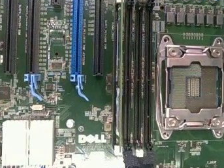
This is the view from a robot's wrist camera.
To fit around the silver heatsink @ (27, 141), the fingers should spread 0.044 metres.
